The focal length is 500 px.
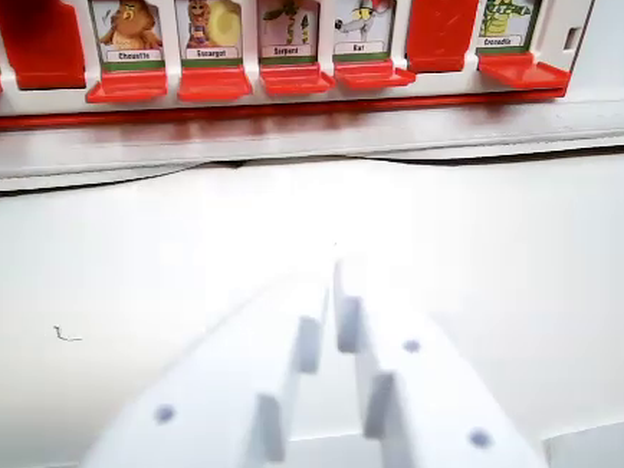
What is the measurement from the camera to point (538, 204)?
0.824 feet

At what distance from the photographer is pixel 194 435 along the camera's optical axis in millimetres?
60

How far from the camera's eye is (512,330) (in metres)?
0.228

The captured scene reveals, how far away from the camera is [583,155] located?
264 mm

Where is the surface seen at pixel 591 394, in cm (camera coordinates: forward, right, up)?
(22.4, 11.9, -6.8)

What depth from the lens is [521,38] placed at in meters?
0.227

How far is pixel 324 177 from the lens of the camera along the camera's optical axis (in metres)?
0.239

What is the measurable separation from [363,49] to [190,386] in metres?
0.186

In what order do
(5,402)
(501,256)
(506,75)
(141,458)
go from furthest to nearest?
(501,256)
(506,75)
(5,402)
(141,458)

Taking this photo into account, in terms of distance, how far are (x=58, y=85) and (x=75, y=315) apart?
0.311 ft

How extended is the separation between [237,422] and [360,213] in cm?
18.0

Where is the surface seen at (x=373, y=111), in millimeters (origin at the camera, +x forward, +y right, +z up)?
(229, 28, 56)

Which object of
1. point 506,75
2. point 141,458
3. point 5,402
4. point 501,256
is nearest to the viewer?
point 141,458

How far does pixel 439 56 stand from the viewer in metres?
0.219

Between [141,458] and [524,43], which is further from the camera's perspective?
[524,43]

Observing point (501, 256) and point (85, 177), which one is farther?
point (501, 256)

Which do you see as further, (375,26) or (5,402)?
(375,26)

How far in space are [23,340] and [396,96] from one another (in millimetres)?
190

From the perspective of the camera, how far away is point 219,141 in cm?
22.0

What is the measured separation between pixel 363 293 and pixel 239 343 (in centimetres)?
2.6

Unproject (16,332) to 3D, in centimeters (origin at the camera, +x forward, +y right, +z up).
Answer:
(19.7, -12.0, -4.0)

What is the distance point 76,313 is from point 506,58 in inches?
8.52

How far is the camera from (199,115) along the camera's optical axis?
0.704ft
